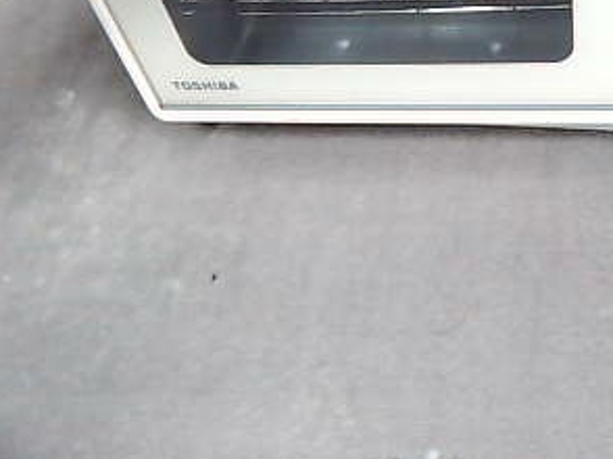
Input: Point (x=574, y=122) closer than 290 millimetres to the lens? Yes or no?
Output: No.
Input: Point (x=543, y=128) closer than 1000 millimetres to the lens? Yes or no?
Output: Yes.
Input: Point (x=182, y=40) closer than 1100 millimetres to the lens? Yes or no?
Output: Yes.
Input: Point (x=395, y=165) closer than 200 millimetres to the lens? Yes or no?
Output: No.
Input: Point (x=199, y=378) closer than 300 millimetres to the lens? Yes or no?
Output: No.
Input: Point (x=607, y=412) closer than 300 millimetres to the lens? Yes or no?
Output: No.
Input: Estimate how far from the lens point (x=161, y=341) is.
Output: The distance from the camera to point (x=161, y=341) is 538 millimetres.
